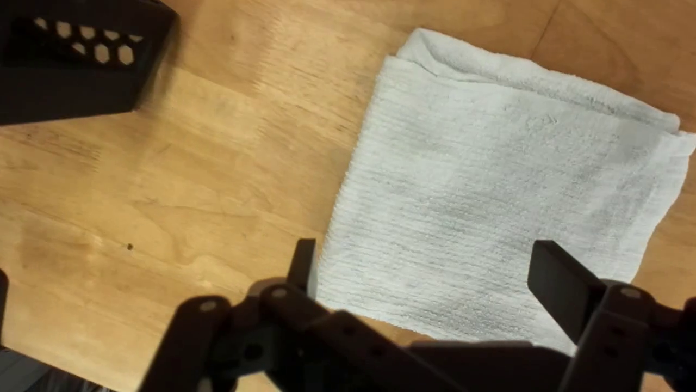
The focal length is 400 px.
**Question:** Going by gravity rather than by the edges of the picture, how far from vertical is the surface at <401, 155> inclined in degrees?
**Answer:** 87

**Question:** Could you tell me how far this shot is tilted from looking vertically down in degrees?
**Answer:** 17

